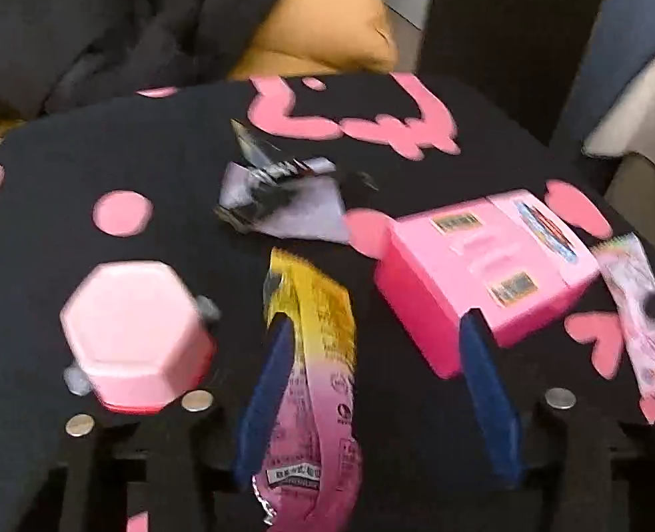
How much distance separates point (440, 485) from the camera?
0.16m

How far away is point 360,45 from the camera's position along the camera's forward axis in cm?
43.6

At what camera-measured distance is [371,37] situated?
43.2 centimetres

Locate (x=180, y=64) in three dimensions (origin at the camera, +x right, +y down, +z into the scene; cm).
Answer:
(-15.2, -19.5, 35.4)

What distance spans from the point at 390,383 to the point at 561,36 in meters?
0.50

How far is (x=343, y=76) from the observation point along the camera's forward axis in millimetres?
421

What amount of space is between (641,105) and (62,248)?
676 mm

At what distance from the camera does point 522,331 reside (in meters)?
0.20

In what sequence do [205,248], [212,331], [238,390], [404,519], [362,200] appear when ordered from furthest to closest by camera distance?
1. [362,200]
2. [205,248]
3. [212,331]
4. [404,519]
5. [238,390]

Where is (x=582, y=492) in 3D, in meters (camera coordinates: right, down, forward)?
(0.039, 0.038, 0.049)

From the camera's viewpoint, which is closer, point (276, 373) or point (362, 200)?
point (276, 373)

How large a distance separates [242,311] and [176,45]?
12.14 inches

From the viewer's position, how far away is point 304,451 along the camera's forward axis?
4.56 inches

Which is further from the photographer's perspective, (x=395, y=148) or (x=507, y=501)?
(x=395, y=148)

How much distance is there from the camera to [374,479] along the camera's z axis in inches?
6.32

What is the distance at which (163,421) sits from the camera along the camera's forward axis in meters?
0.07

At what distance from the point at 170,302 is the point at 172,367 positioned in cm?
2.9

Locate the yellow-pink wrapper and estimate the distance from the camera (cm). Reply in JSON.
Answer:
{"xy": [312, 385], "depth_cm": 12.8}
